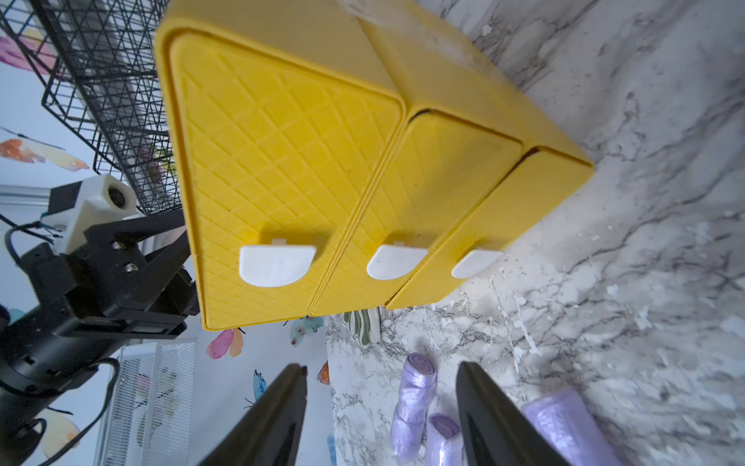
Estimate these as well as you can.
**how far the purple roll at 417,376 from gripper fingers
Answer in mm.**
Approximately 220 millimetres.

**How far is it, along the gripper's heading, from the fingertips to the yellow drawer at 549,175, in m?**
0.09 metres from the fingertips.

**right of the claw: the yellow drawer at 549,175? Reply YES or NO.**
YES

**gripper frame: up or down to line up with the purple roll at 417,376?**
Shift down.

